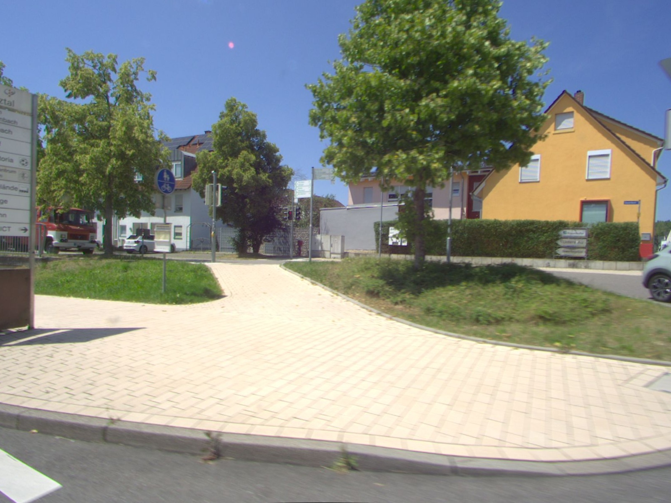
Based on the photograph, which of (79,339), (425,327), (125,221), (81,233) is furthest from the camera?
(125,221)

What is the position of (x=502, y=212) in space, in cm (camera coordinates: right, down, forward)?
(1059, -240, 2671)

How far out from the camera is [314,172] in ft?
49.4

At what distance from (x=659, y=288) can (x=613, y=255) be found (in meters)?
10.8

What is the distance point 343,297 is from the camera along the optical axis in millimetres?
9713

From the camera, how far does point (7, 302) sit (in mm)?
6034

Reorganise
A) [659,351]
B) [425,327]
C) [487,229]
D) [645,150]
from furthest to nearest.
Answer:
[645,150] > [487,229] > [425,327] > [659,351]

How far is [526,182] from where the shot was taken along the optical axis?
25969mm

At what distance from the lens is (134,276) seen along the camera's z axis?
1275 cm

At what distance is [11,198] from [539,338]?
8.12 metres

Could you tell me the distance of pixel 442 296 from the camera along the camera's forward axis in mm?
8216

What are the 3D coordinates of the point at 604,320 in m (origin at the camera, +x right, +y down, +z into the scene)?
(4.51, 1.11, 7.07)

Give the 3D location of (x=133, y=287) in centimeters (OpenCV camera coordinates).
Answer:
(-542, 92, 1079)

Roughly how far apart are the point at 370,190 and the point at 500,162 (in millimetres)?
26384

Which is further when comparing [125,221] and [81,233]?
[125,221]

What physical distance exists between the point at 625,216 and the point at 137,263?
24.7 meters

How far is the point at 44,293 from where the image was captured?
11463 mm

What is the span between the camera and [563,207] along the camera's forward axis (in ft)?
81.6

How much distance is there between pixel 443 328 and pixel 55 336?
6008 mm

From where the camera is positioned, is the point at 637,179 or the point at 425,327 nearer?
the point at 425,327

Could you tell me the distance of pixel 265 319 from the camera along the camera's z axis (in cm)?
758

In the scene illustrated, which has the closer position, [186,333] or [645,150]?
[186,333]

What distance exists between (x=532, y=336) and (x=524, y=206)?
22006 millimetres
